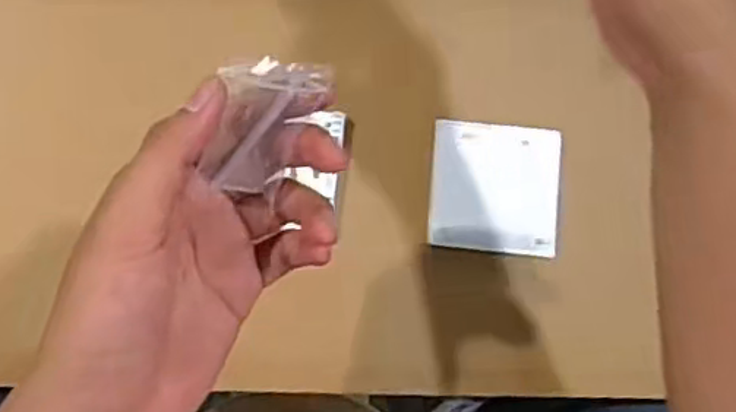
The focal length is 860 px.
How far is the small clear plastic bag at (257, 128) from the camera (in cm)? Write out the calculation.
Opposite edges: (266, 59), (237, 198)
True span ≈ 5.6 cm
Apparent span = √((266 - 237)² + (198 - 59)²) = 142 px
Distance = focal length × true span / apparent span = 860 × 5.6 / 142 = 33.9 cm
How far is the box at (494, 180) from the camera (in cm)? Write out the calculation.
Opposite edges: (492, 123), (493, 254)
True span ≈ 8.9 cm
Apparent span = √((493 - 492)² + (254 - 123)²) = 131 px
Distance = focal length × true span / apparent span = 860 × 8.9 / 131 = 58.4 cm
